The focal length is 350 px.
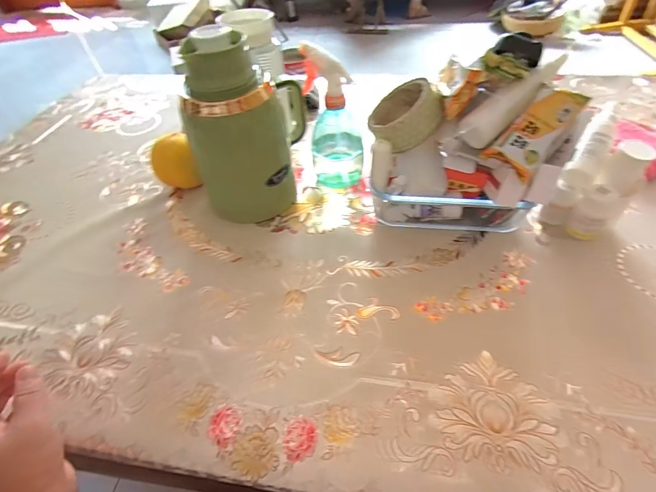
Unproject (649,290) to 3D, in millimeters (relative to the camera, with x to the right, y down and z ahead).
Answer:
(360, 50, 389)

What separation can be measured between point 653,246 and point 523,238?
0.495 feet

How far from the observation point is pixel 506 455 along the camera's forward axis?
0.960 feet

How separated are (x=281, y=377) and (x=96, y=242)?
1.088 ft

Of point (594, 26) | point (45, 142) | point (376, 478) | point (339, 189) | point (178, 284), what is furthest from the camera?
point (594, 26)

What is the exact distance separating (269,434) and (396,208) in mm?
300

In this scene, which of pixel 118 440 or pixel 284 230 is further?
pixel 284 230

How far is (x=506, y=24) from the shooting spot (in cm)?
207.2

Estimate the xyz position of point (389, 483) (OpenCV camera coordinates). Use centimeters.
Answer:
(5.0, 19.3, 28.3)

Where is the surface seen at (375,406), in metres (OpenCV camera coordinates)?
(0.044, 0.150, 0.325)

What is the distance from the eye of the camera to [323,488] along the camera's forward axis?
0.287 meters

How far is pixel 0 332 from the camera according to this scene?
0.406 metres

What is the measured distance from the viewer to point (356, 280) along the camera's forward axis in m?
0.422

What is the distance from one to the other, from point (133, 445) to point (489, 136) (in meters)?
0.464

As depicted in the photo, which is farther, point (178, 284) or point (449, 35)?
point (449, 35)

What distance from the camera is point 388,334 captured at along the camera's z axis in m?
0.374

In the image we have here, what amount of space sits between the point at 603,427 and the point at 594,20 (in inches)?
104.67

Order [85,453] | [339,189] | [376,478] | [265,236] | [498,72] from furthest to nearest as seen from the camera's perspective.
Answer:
[339,189], [265,236], [498,72], [85,453], [376,478]

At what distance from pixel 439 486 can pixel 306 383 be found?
5.52 inches

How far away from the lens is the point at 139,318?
0.404 metres

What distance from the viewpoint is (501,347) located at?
1.166 ft

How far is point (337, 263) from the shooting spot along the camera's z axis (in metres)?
0.443

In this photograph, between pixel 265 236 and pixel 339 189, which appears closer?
pixel 265 236
